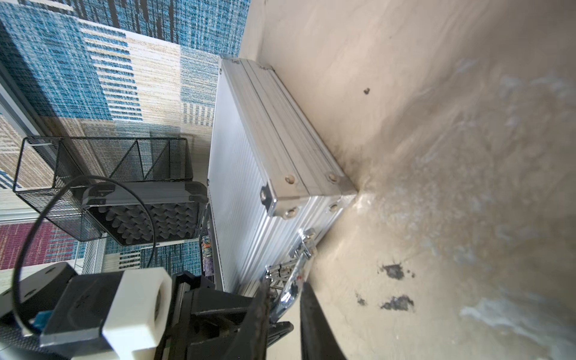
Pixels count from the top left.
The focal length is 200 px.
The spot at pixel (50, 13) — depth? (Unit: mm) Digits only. 307
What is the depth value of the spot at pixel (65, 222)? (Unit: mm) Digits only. 497
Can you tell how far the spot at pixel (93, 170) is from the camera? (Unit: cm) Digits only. 59.7
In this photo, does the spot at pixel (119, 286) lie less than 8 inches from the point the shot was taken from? Yes
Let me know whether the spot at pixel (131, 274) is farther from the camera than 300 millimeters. No
